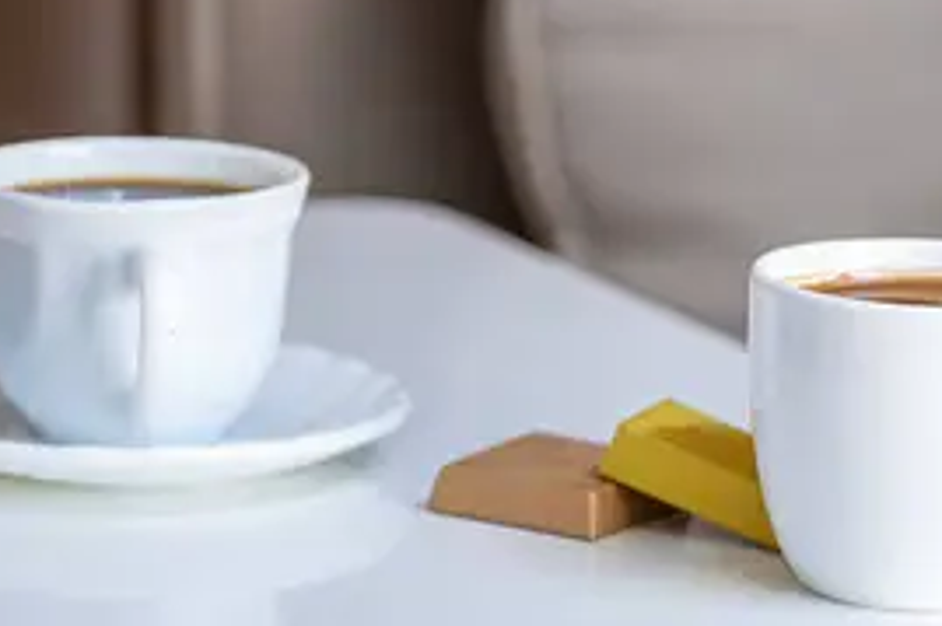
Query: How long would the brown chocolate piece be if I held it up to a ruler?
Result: About 5.8 cm.
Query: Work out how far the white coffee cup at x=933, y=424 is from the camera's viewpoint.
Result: About 113.1 cm.
